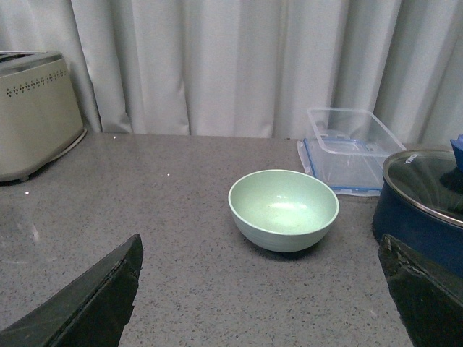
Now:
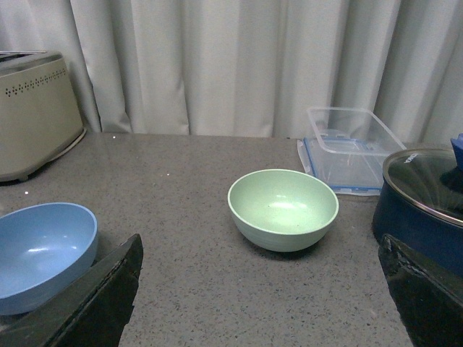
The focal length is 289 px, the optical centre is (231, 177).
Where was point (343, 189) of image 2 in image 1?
[344, 190]
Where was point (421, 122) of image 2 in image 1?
[421, 123]
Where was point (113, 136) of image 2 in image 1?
[114, 137]
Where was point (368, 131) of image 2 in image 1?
[368, 132]
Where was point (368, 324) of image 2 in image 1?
[368, 324]
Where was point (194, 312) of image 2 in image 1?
[195, 312]
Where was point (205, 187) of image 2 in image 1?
[206, 187]
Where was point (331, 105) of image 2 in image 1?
[331, 105]
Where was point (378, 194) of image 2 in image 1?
[378, 194]
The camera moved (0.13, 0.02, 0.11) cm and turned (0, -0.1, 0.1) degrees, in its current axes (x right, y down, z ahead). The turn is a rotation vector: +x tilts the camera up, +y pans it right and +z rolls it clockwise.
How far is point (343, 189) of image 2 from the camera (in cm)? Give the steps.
Match in image 1: (344, 190)
Lens distortion: small
Without the rotation = (344, 190) rotated by (0, 0.1, -0.1) degrees = (345, 190)
Parallax in x = 345 - 343 = 2 px, too small to triangulate
Depth ≈ 46.1 cm
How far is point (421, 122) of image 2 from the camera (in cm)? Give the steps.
Match in image 1: (421, 123)
Lens distortion: small
Without the rotation = (421, 123) rotated by (0, 0.1, -0.1) degrees = (422, 123)
Parallax in x = 422 - 421 = 1 px, too small to triangulate
Depth ≈ 63.7 cm
